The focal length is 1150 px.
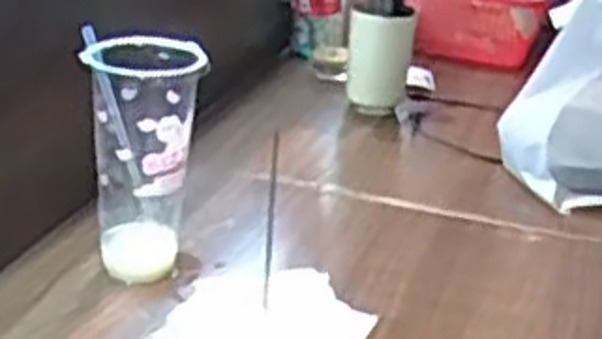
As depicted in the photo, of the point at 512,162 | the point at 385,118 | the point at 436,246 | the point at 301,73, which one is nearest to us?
the point at 436,246

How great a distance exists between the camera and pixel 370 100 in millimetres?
1351

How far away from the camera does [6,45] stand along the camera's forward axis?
3.239 feet

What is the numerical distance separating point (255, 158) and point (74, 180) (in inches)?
11.82

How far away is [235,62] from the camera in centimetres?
141.7

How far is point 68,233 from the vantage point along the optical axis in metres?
0.935

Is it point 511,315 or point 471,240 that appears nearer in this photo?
point 511,315

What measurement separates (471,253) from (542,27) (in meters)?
0.628

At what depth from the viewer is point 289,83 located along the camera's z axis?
4.690 ft

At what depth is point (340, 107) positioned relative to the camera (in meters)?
1.341

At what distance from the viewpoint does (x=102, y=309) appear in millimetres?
862

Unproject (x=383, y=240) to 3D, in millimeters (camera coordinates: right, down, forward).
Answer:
(74, 63, 1023)

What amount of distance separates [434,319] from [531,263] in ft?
0.557

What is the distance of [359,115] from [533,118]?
248mm

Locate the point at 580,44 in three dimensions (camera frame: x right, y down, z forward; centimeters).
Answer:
(27.9, -12.5, 113.3)

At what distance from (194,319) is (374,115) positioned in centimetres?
55.6

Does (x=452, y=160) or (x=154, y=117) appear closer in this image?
(x=154, y=117)

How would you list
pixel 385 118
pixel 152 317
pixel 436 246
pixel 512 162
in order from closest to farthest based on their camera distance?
1. pixel 152 317
2. pixel 436 246
3. pixel 512 162
4. pixel 385 118

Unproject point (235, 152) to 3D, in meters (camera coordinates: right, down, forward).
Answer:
(-0.068, -0.018, 1.191)

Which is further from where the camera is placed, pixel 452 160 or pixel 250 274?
pixel 452 160

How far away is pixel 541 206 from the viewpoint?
43.92 inches

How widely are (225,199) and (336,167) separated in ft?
0.489

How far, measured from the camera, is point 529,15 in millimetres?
1549
